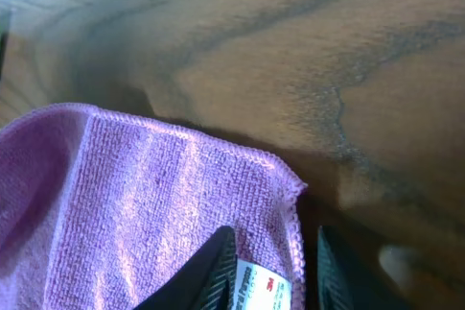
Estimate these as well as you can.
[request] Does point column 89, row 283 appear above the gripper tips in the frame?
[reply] No.
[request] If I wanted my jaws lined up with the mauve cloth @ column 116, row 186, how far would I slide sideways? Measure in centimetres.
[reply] To line the gripper up with the mauve cloth @ column 116, row 186, it needs to move 7.8 centimetres to the left.
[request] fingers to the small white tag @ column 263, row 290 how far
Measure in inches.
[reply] The Euclidean distance from the gripper fingertips to the small white tag @ column 263, row 290 is 0.8 inches.
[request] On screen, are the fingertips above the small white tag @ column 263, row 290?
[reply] Yes.
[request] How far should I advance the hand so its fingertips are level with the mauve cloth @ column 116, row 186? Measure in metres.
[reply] Counting only the direction the gripper points, the mauve cloth @ column 116, row 186 is ahead of the jaw tips by 0.056 metres.
